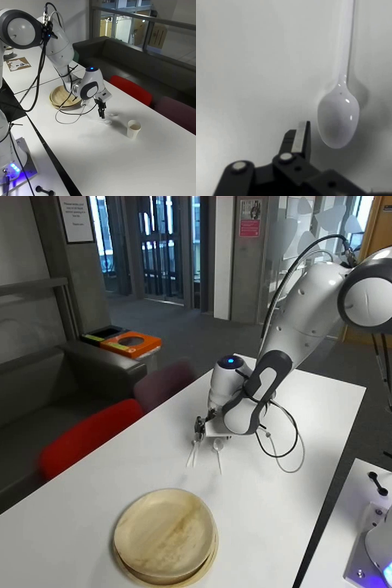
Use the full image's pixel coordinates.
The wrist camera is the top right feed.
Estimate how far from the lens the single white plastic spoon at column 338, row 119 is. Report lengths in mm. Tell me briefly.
Approximately 238 mm.
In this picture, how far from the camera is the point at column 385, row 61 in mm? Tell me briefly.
Roughly 203 mm from the viewpoint.
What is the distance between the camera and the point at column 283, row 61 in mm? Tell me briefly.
Roughly 209 mm.
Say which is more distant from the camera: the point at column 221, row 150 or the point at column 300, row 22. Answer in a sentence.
The point at column 221, row 150 is further away.
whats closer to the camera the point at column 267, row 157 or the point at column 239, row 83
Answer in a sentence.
The point at column 239, row 83 is closer.
